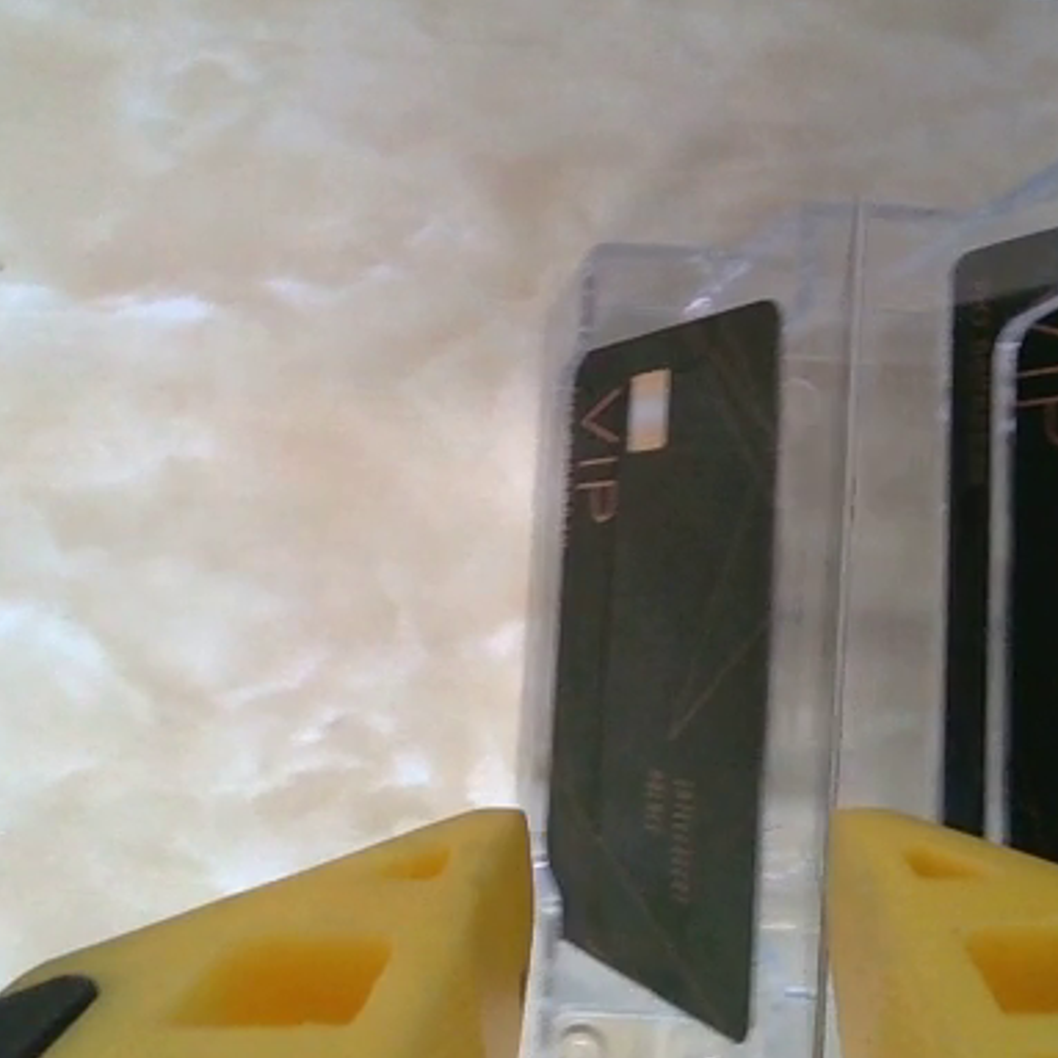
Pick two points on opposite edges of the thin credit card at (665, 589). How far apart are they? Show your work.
Real size ≈ 8.5 cm
Edge pixels: (645, 988), (680, 323)
Size in the image = √((680 - 645)² + (988 - 323)²) = 666 px
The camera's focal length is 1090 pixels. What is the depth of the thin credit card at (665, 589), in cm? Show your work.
Distance from the camera = focal length × real size / size in the image = 1090 × 8.5 / 666 = 13.9 cm
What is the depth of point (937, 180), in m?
0.186
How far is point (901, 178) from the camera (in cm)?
18.6
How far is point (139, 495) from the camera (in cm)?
16.6
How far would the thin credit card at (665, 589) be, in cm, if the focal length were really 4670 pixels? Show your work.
Distance from the camera = focal length × real size / size in the image = 4670 × 8.5 / 666 = 59.6 cm
